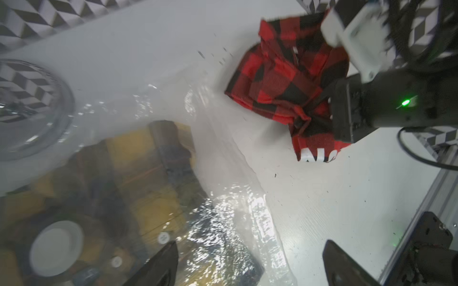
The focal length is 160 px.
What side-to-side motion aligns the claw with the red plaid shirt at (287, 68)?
8.1 cm to the right

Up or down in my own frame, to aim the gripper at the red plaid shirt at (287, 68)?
Up

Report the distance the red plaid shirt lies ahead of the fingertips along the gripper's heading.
About 22.7 cm

